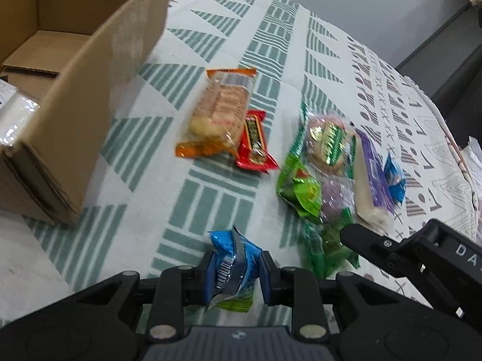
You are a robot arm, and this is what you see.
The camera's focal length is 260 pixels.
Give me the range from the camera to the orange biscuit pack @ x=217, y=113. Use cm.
Roughly 18.3 centimetres from the viewpoint.
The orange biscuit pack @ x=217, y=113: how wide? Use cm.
About 4.1 centimetres.
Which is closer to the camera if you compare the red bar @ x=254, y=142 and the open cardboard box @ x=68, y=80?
Closer: the open cardboard box
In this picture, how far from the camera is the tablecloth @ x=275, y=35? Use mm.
That's 324 millimetres.
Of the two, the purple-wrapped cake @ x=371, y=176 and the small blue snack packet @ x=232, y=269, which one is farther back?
I think the purple-wrapped cake.
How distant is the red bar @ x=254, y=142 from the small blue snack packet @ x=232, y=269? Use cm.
I'd say 10.6 centimetres.
